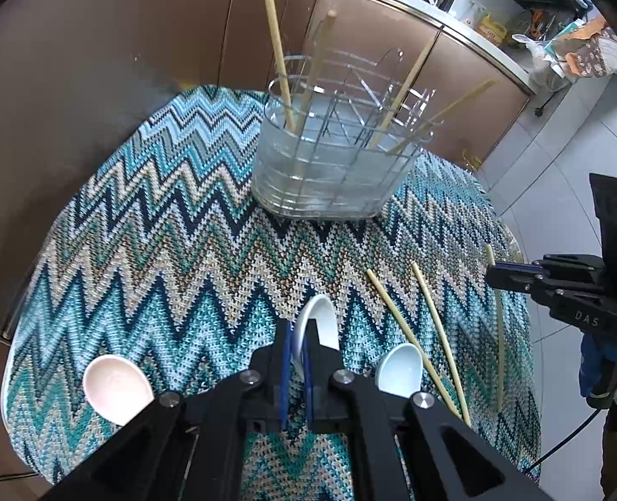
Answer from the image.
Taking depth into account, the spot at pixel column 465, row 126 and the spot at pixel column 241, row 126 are 96.6 centimetres apart.
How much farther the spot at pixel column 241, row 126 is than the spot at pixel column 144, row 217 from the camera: 11.0 centimetres.
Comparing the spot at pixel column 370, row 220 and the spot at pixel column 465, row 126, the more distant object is the spot at pixel column 465, row 126.
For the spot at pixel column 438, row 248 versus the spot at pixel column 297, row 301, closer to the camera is the spot at pixel column 297, row 301.
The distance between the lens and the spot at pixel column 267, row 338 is 18.1 centimetres.
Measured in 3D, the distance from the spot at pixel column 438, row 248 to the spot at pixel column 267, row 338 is 22.3 centimetres.
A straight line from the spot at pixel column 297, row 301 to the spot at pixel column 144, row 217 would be 15.6 centimetres long.
